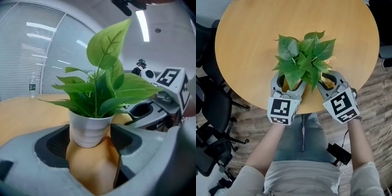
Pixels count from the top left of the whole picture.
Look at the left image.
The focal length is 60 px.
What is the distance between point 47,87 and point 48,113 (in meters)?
0.711

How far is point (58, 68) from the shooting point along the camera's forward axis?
2.356 feet

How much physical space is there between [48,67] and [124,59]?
11.748 feet

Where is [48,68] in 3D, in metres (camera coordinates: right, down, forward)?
(-0.702, -0.431, 0.609)

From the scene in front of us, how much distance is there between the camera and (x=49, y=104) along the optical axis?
0.313 metres

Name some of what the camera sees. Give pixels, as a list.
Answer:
- white flower pot (90, 128)

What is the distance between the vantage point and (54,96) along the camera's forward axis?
0.537 meters

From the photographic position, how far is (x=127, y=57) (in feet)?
8.786

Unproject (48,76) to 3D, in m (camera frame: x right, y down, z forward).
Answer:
(-0.716, -0.323, 0.628)

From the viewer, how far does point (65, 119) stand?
22.0cm

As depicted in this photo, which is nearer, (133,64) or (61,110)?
(61,110)

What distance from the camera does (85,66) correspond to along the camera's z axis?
3.626 ft

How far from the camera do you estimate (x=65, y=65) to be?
80.2 centimetres

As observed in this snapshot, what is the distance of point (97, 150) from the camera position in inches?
4.68

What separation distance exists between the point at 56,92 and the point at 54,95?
0.250m

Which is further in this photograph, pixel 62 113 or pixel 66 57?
pixel 66 57

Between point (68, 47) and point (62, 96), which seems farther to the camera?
point (68, 47)

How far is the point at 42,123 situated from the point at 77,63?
1.115 metres
